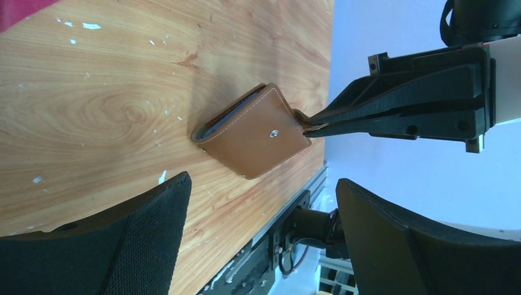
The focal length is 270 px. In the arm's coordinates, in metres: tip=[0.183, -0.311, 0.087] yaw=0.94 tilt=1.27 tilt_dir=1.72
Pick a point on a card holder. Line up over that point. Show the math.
Card holder: pixel (252, 137)
Spot straight below the gripper: (156, 168)
Error right in the picture ≈ 0.069 m
Error up in the picture ≈ 0.018 m
Picture right, in the arm's axes = (cos(yaw), sin(yaw)) = (cos(0.94), sin(0.94)) = (0.590, 0.808)
Picture up, in the arm's axes = (-sin(yaw), cos(yaw)) = (-0.808, 0.590)
Move = error right × picture right + error up × picture up = 0.069 × (0.590, 0.808) + 0.018 × (-0.808, 0.590) = (0.026, 0.066) m
New position = tip + move = (0.183, -0.311) + (0.026, 0.066) = (0.209, -0.245) m
Distance to move = √(0.026² + 0.066²) = 0.071 m
Lined up already (within 0.02 m)? 0.071 ≥ 0.02, so no
